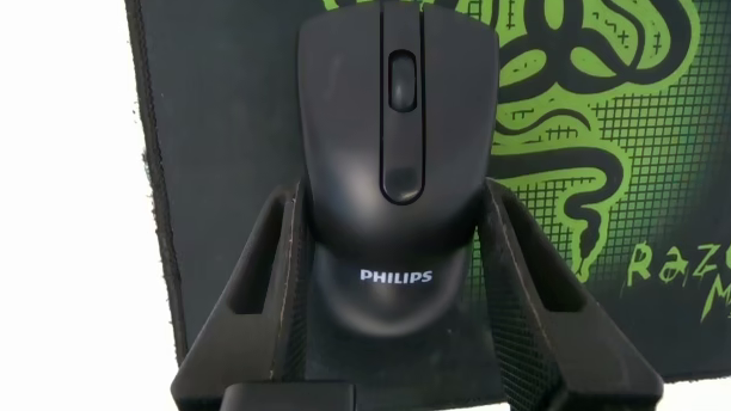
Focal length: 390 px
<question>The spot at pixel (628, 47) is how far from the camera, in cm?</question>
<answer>It's 13.9 centimetres away.</answer>
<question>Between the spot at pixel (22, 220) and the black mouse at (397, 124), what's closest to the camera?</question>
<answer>Looks like the black mouse at (397, 124).</answer>
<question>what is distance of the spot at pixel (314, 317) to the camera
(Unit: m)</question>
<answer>The camera is 0.147 metres from the spot at pixel (314, 317).</answer>
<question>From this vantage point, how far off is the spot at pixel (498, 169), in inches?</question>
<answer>The spot at pixel (498, 169) sits about 5.6 inches away.</answer>
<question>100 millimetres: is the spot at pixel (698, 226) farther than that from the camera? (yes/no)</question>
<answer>Yes.</answer>
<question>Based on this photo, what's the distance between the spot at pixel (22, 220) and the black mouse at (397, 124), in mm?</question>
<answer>Roughly 130 millimetres in a straight line.</answer>
